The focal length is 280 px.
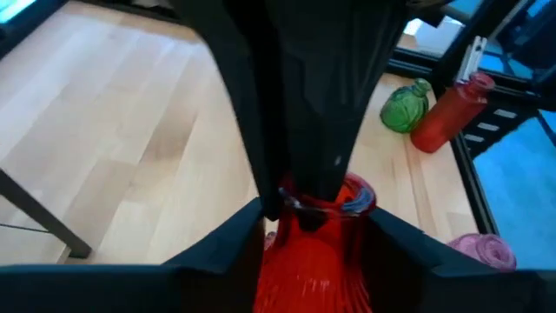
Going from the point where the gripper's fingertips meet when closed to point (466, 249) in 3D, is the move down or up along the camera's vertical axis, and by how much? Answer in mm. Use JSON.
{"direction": "down", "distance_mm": 75}

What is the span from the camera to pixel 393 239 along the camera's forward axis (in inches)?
2.83

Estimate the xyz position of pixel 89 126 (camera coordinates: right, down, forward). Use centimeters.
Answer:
(-24.8, -4.3, 36.2)

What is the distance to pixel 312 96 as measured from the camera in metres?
0.071

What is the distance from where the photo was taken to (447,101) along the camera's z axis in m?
0.402

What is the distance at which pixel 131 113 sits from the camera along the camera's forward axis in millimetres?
387

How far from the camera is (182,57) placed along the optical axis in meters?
0.467

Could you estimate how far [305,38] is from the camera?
0.065m

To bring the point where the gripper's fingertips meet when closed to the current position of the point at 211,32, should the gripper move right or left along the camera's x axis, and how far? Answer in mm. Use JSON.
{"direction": "left", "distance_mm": 29}

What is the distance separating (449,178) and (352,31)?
459mm

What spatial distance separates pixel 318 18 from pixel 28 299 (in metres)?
0.068

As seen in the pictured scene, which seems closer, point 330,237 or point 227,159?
point 330,237

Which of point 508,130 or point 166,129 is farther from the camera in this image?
point 508,130

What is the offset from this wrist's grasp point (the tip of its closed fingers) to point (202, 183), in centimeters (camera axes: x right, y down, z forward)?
(-10.7, 1.0, 24.1)

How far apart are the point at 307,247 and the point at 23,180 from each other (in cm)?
36.7

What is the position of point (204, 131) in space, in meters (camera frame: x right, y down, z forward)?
(-0.107, -0.039, 0.395)

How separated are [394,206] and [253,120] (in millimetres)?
356

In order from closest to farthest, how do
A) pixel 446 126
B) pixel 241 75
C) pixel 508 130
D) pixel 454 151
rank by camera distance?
1. pixel 241 75
2. pixel 446 126
3. pixel 454 151
4. pixel 508 130

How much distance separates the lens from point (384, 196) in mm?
395

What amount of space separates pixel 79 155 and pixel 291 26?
369mm

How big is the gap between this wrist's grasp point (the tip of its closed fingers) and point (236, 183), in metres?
0.259

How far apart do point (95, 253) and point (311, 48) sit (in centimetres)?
31.7

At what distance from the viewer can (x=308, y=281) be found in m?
0.088

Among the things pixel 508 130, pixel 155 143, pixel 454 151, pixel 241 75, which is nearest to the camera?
pixel 241 75

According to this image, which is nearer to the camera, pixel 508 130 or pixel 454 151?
pixel 454 151

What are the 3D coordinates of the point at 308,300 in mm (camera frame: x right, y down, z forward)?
(9, 44, 88)

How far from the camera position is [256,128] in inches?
3.29
